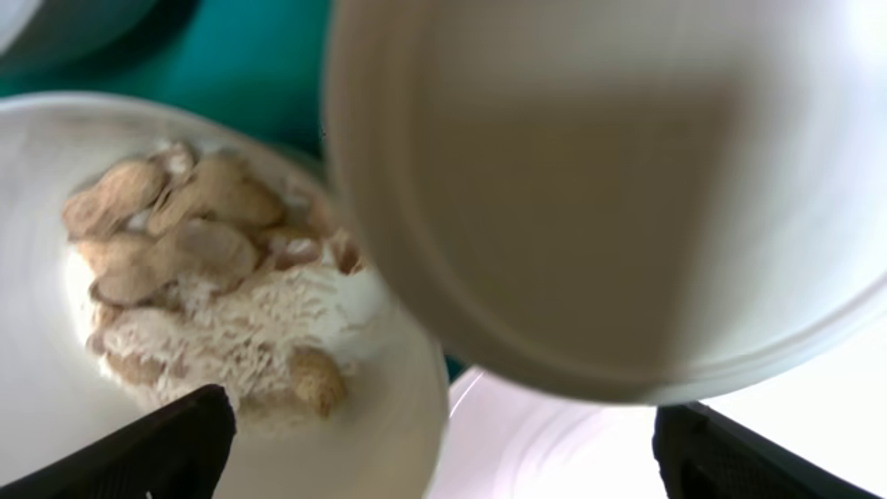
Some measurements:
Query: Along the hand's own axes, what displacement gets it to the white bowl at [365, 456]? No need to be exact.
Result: Left by 2 cm; down by 4 cm; forward by 2 cm.
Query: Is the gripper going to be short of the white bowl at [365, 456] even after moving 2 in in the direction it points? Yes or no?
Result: No.
